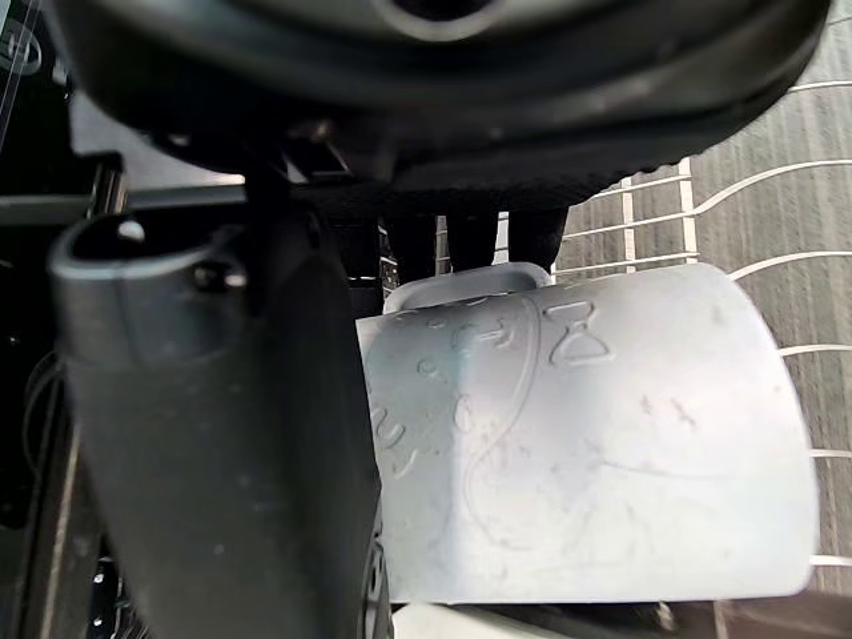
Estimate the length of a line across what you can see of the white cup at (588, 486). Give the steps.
Real size ≈ 5.9 cm
Edges: (585, 280), (591, 602)
Size in the image = √((591 − 585)² + (602 − 280)²) = 322 px
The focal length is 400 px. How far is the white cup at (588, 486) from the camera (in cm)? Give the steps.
Depth = focal length × real size / size in the image = 400 × 5.9 / 322 = 7.3 cm
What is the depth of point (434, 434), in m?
0.08
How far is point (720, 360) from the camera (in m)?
0.07
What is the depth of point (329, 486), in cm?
5.6
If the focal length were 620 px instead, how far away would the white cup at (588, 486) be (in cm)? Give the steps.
Depth = focal length × real size / size in the image = 620 × 5.9 / 322 = 11.4 cm
